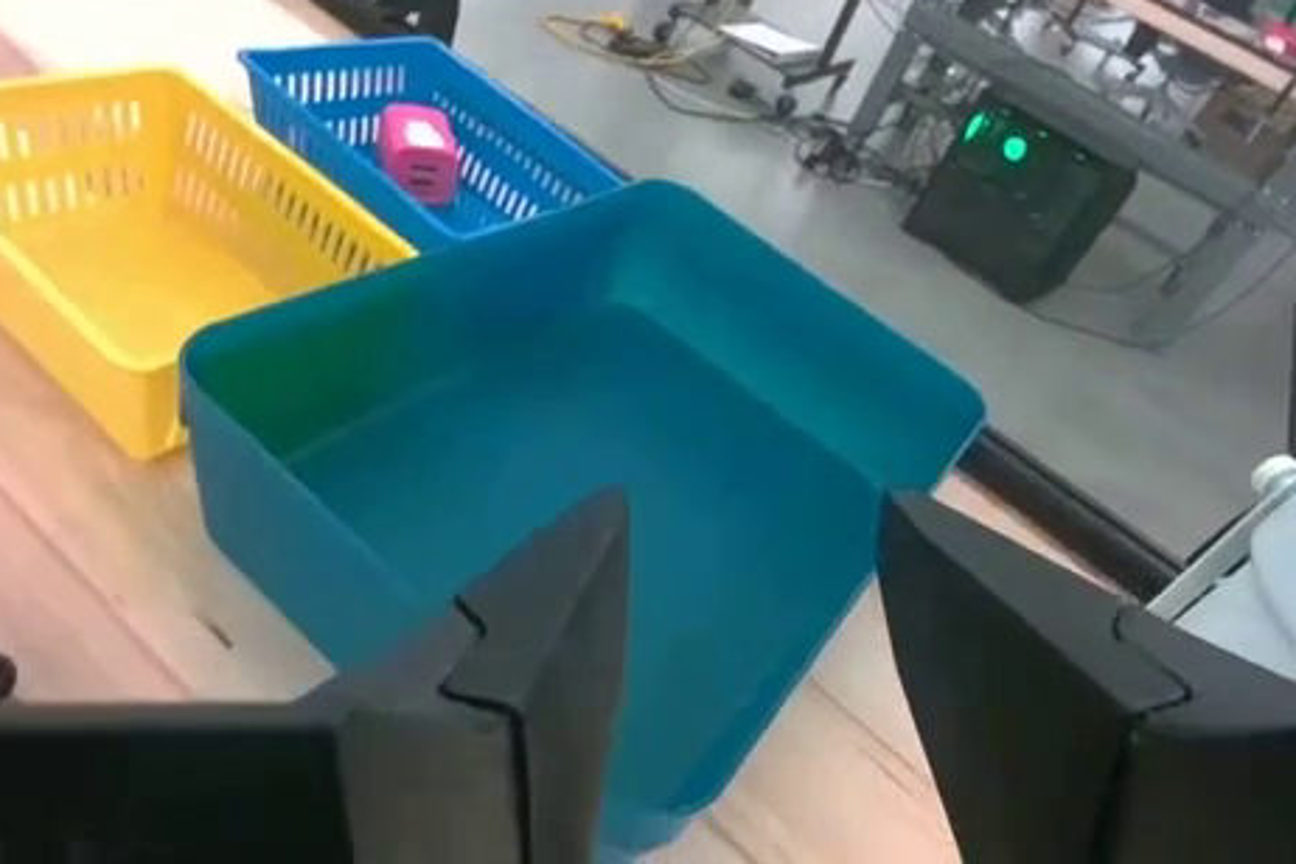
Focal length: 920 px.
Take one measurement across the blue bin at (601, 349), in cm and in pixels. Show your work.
Real size ≈ 21.5 cm
Edges: (323, 291), (823, 644)
Apparent size = √((823 - 323)² + (644 - 291)²) = 612 px
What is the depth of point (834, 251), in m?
2.616
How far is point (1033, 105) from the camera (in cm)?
263.4
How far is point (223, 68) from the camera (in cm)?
49.5
